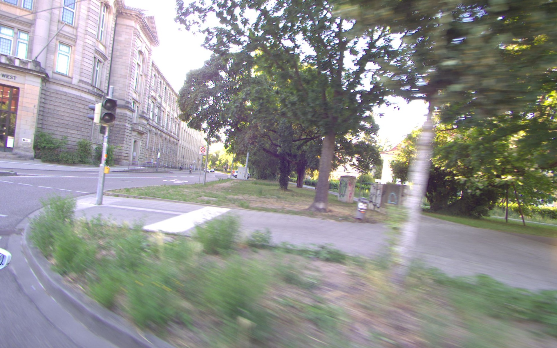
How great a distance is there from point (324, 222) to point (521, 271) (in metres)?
5.00

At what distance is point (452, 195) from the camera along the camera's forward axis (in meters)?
20.3

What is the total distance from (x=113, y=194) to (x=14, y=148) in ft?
63.3

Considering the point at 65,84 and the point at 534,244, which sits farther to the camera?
the point at 65,84

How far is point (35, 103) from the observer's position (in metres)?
23.2

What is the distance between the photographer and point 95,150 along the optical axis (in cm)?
2942

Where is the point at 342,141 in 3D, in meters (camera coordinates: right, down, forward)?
(3.67, -2.26, 16.80)

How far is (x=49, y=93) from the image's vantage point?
2481cm

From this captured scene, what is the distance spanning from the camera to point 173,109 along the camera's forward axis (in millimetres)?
60688

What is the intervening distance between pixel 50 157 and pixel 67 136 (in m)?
3.15

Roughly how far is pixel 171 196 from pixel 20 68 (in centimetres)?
2054

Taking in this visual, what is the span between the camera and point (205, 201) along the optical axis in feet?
37.9

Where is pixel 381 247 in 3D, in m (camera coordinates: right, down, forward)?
(2.35, 1.46, 6.61)

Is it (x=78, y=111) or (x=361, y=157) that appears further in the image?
(x=78, y=111)

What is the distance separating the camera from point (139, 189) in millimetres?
13649

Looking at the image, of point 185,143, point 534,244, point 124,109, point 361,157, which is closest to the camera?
point 534,244

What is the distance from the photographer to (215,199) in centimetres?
1320

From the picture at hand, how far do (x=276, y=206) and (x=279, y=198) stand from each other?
10.1 ft

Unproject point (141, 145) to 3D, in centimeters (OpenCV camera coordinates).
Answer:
(-1905, -485, 3931)

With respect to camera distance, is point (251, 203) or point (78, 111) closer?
point (251, 203)

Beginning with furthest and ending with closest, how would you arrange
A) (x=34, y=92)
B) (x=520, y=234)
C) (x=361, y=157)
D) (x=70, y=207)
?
(x=34, y=92) > (x=361, y=157) > (x=520, y=234) > (x=70, y=207)

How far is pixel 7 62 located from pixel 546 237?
35914 millimetres

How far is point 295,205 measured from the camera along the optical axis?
43.3 feet
